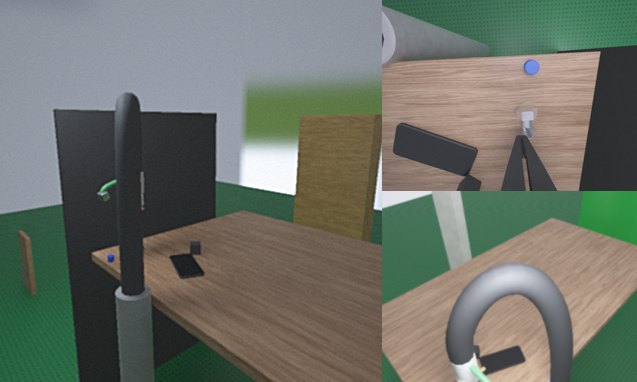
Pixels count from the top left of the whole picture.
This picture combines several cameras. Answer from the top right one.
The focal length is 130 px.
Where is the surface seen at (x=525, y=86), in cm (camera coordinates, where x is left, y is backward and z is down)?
(-2.8, -22.0, -1.6)

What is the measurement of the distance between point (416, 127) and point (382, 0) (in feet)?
3.989

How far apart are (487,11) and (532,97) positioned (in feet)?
3.062

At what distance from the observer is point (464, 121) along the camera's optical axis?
0.244 metres

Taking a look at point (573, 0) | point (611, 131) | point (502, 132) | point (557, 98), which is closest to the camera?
point (557, 98)

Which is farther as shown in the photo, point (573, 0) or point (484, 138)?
point (573, 0)

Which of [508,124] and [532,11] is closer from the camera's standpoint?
[508,124]

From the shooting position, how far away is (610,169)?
18.77 inches

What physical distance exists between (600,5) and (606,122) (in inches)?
34.11

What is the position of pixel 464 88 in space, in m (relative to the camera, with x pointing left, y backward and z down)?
(0.077, -0.223, -0.013)

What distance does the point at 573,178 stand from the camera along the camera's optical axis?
0.281 m

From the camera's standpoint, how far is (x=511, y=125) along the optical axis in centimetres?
24.4

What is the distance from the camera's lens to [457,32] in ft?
3.145

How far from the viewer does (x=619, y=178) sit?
43.9 cm

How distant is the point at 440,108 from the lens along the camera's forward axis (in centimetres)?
23.6

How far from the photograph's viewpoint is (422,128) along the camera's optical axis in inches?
9.84

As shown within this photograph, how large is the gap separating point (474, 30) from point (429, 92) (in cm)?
87.6
